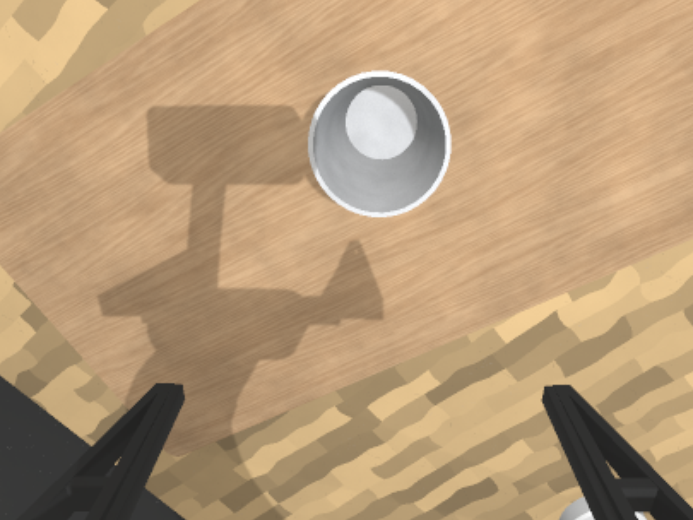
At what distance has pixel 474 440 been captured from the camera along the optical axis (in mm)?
532

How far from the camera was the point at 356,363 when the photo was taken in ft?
1.651

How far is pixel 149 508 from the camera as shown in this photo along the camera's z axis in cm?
66.2

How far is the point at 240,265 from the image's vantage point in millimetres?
474

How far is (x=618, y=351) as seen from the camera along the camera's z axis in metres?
0.483

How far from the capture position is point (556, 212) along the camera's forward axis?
1.433 ft

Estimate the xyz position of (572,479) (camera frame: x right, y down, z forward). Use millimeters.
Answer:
(235, 228, 543)

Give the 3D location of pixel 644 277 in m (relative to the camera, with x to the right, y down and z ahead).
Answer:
(0.253, 0.015, 0.455)

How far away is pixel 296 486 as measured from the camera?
1.872 feet

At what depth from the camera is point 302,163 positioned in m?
0.437

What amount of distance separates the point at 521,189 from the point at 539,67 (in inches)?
3.46
